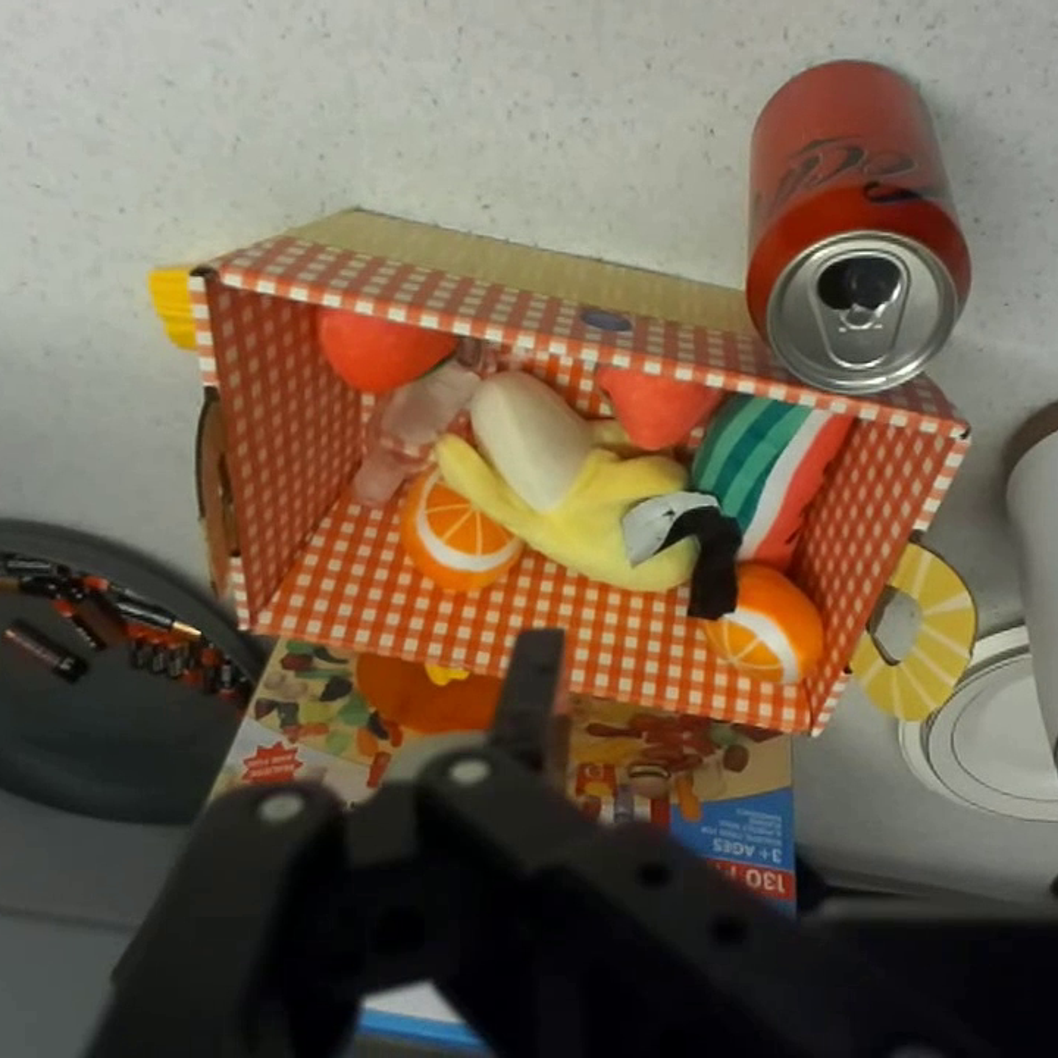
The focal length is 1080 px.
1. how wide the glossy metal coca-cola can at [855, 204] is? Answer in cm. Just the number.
6.0
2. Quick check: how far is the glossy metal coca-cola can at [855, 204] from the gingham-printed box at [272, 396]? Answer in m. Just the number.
0.235
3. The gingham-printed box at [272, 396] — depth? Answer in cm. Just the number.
41.1
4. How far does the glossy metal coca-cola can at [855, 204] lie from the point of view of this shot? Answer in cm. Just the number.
28.9
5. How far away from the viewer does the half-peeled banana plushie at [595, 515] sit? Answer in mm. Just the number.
450
